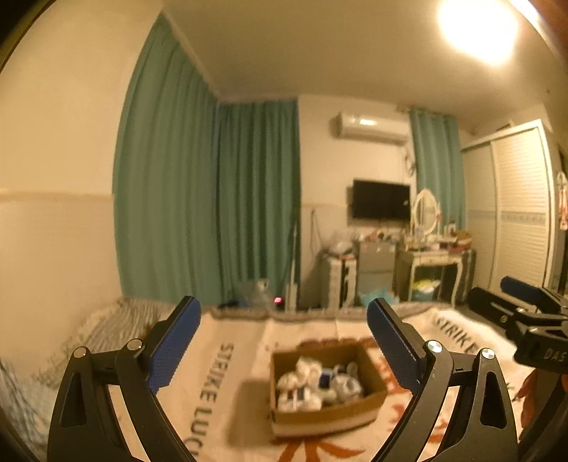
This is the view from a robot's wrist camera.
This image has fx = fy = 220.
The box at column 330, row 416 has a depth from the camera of 0.3 metres.
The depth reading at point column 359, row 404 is 0.3 metres.
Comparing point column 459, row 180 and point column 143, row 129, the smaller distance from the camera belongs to point column 143, row 129.
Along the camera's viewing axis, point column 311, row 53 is 1.4 metres out.
